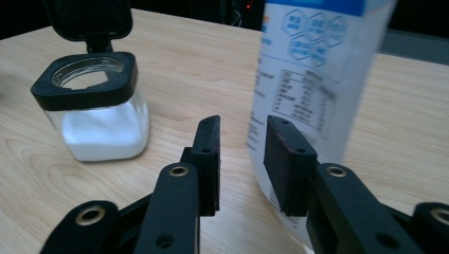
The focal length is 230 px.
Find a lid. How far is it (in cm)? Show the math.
Location: (94, 21)
Edges: (51, 22), (131, 22)
Span in the image = 131 − 51 = 80 px
Actual span ≈ 7.1 cm
Depth = focal length × actual span ÷ span in the image = 230 × 7.1 ÷ 80 = 20.4 cm
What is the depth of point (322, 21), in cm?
10.7
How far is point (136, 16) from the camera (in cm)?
57.6
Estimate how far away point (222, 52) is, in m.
0.420
